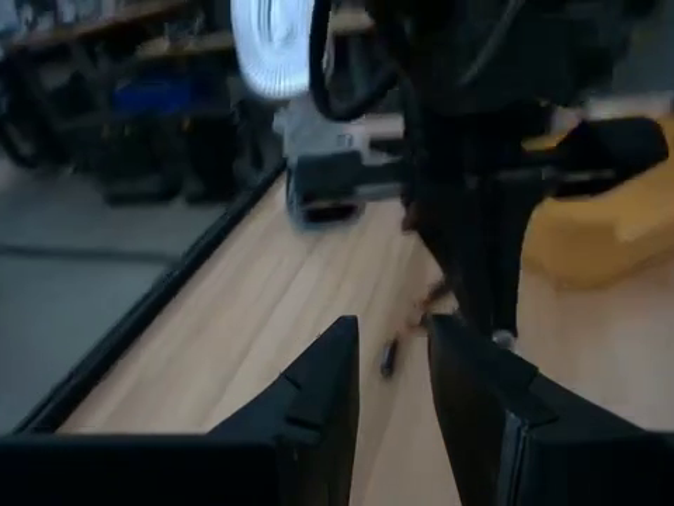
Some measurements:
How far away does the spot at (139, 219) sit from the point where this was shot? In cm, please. The spot at (139, 219) has a depth from the camera of 274.1 cm.
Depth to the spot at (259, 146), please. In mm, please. The z-distance from the camera to the spot at (259, 146) is 2578 mm.
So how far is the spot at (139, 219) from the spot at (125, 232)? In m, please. Measured point to point, the spot at (139, 219) and the spot at (125, 232) are 0.126 m apart.
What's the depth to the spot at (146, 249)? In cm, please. The depth of the spot at (146, 249) is 242.3 cm.
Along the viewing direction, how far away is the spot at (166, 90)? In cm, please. Relative to the camera, the spot at (166, 90) sits at a depth of 302.6 cm.
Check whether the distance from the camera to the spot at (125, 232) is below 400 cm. yes
